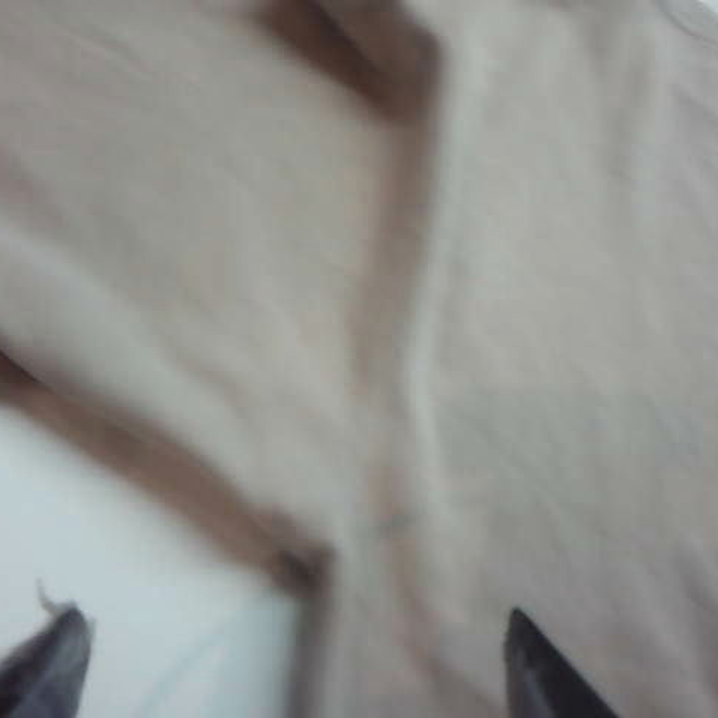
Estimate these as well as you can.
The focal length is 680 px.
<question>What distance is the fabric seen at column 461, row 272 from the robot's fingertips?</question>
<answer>169 millimeters</answer>
